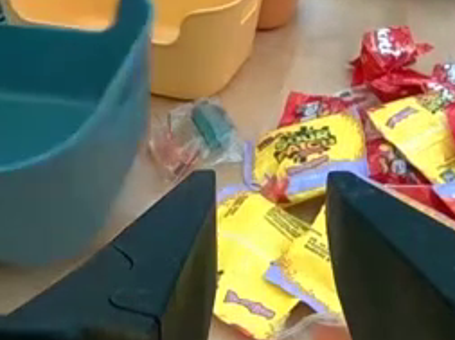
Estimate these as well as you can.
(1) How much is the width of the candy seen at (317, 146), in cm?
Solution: 7.2cm.
